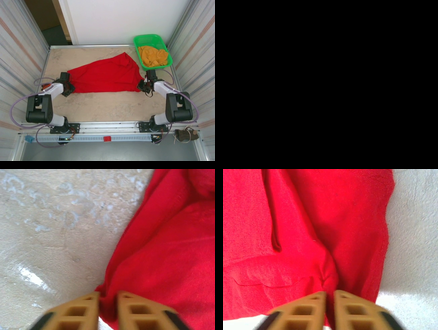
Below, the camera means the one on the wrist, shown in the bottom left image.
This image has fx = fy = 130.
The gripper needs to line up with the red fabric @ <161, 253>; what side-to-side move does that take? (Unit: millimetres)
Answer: right by 39 mm
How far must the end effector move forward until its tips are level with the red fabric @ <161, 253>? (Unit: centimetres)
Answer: 1.5 cm
